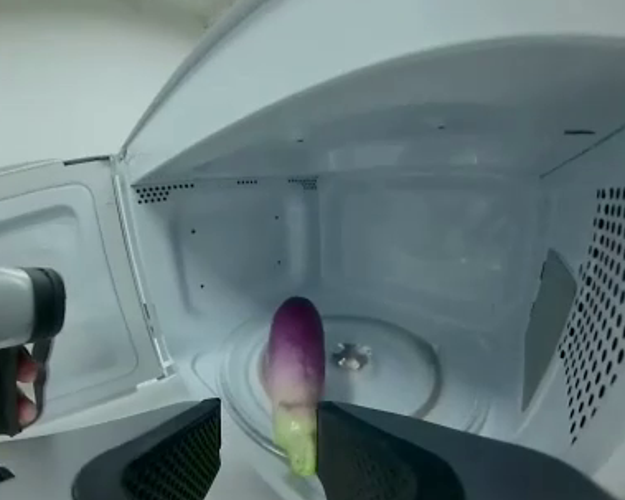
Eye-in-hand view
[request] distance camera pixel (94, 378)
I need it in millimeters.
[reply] It's 174 millimeters away.
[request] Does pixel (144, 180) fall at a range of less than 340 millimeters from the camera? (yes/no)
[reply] yes
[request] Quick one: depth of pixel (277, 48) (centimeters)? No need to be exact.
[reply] I'd estimate 5 centimeters.
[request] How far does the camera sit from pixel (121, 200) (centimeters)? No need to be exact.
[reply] Looks like 18 centimeters.
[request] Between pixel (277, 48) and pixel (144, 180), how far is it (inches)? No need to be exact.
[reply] Estimated: 7 inches.
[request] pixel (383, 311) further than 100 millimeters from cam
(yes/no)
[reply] yes
